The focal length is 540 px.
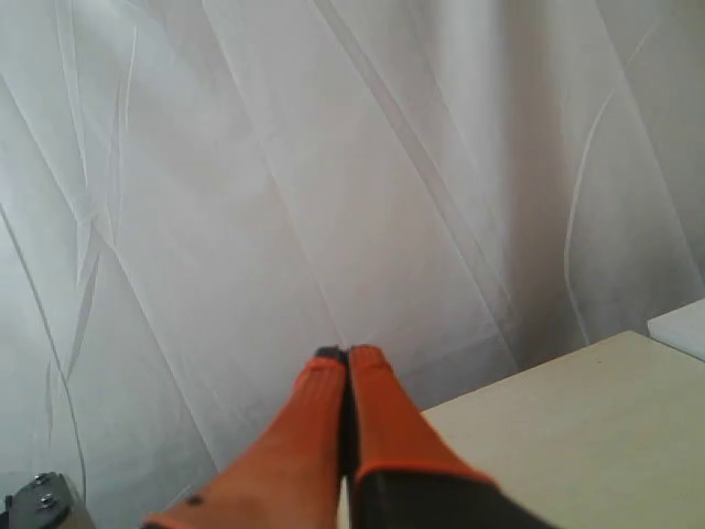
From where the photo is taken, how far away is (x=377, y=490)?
67 mm

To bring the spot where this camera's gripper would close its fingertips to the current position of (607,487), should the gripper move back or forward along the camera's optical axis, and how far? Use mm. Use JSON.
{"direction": "forward", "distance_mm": 330}

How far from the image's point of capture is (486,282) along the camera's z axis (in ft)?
2.571

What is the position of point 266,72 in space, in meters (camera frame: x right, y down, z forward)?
(-0.114, -0.228, 0.733)

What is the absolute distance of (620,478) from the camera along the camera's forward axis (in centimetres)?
45.4

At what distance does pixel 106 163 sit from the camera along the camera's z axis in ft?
2.441

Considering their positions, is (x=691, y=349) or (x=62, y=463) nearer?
(x=691, y=349)

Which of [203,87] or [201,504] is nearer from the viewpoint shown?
[201,504]

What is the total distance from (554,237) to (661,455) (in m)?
0.370

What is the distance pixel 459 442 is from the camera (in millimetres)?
596

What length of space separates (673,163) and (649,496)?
51.6cm

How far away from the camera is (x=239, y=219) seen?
0.759 meters

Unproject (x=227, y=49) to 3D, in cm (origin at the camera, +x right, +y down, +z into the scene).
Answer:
(-16.4, -25.7, 72.8)

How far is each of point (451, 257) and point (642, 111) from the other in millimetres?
330

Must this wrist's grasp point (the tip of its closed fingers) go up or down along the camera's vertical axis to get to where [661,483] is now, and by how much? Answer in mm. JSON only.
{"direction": "down", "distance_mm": 159}

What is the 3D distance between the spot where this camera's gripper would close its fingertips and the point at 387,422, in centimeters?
3.6

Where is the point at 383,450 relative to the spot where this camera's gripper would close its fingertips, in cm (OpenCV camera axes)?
(0.5, -0.3, -4.3)

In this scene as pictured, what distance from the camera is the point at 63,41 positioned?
2.370ft

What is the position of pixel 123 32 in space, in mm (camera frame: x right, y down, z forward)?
(-299, -276, 723)

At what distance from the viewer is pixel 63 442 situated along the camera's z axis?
79.4 cm

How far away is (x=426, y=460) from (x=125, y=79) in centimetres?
76.7

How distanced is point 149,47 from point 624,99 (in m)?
0.648

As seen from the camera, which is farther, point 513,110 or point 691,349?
point 513,110

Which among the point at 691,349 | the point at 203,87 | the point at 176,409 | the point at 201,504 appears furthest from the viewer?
the point at 176,409

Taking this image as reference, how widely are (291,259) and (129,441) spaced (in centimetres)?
35.7

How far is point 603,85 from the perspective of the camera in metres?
0.751

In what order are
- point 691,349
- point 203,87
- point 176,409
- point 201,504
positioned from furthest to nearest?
point 176,409 → point 203,87 → point 691,349 → point 201,504
